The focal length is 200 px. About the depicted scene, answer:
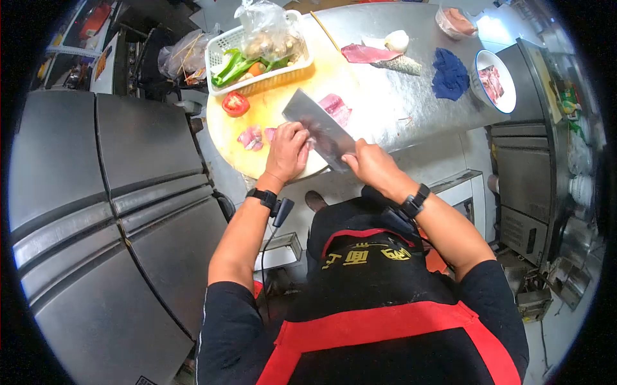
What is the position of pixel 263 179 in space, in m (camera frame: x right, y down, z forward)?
(-0.108, -0.036, 0.442)

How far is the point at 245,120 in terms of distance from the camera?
18.49 inches

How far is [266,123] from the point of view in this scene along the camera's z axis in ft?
1.530

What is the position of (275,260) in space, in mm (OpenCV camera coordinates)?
(-238, 435, 1244)

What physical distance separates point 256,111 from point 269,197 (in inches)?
9.22

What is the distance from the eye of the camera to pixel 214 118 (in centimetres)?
47.3

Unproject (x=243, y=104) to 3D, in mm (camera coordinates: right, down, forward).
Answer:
(-170, -228, 440)

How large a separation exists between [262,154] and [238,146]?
2.89 inches

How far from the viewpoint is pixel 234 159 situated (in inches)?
19.43

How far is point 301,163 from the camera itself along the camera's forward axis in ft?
1.464

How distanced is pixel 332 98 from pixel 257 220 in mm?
324

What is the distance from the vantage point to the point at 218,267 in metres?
0.294

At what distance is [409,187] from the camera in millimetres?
319

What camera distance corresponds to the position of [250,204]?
1.281 ft

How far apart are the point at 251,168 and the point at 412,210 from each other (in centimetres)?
39.0

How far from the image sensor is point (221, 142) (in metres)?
0.487
